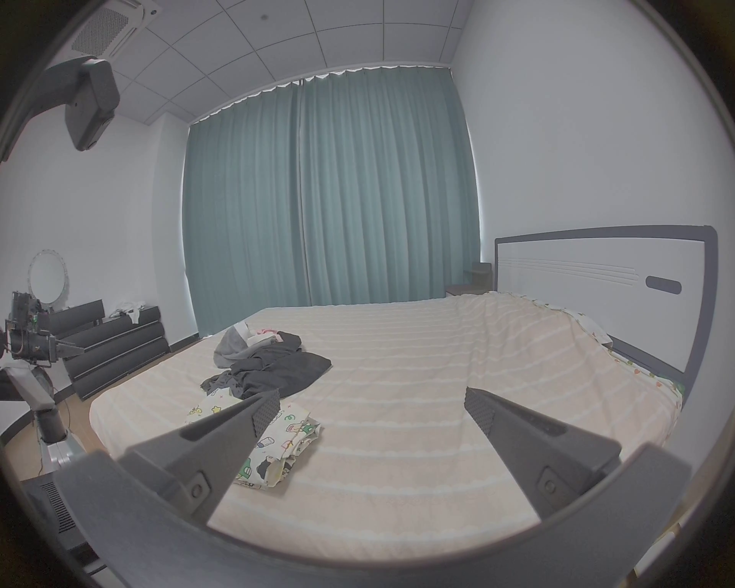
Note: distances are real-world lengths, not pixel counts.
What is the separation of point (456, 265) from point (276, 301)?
71.89 inches

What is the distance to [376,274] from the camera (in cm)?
184.0

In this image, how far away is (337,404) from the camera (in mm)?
462

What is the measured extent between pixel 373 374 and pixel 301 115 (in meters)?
2.392

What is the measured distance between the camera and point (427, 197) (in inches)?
66.24

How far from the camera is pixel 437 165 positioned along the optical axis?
1.610 metres

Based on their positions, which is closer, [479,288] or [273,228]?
[479,288]

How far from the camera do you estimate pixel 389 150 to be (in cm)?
160.6

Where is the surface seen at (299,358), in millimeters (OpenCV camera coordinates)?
(-224, 211, 621)

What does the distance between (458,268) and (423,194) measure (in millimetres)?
766

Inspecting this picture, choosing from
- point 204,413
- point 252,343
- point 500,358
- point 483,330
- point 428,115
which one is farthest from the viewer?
point 428,115

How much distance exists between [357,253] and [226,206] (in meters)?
1.556

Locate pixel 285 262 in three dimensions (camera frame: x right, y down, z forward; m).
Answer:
(-0.812, -0.310, 1.861)

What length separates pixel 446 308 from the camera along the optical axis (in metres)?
1.198

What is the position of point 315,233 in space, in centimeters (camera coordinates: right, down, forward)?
(-48.7, -56.9, 179.2)

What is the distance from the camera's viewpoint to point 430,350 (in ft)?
2.326

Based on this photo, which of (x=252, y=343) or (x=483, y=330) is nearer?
(x=252, y=343)

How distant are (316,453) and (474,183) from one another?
2.157 metres

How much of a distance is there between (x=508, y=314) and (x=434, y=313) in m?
0.458

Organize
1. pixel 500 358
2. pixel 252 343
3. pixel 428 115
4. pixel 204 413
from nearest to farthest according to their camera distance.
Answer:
1. pixel 204 413
2. pixel 500 358
3. pixel 252 343
4. pixel 428 115

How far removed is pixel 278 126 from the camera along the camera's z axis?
1.581 meters

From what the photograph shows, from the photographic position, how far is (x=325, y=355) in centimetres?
74.0

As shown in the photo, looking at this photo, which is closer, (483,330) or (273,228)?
(483,330)
